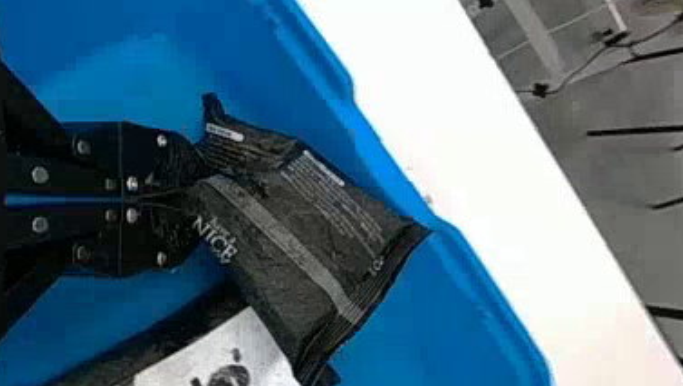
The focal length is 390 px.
Operator: Is point (247, 104) more than 10 cm from where the picture was taken? True or false?
Robot: True.
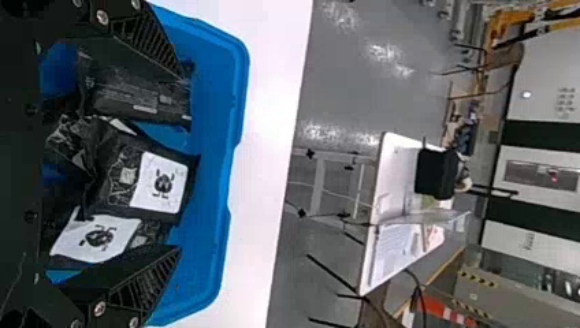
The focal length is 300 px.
Operator: Is point (177, 156) more than 60 cm from where the picture was taken? True or false?
Robot: False.
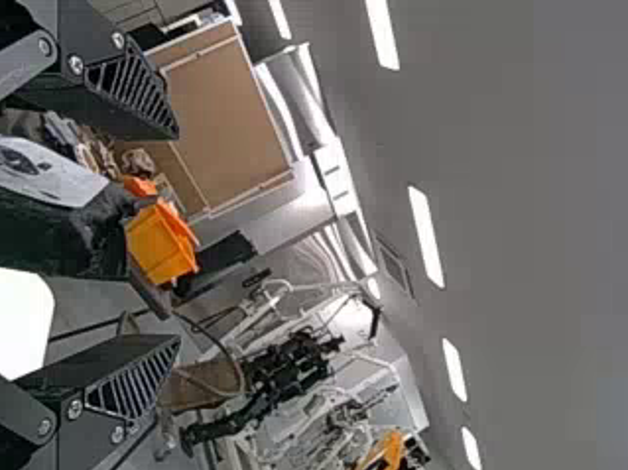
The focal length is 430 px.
Operator: Is point (593, 260) more than 410 cm from where the picture was taken? True or false?
Robot: False.
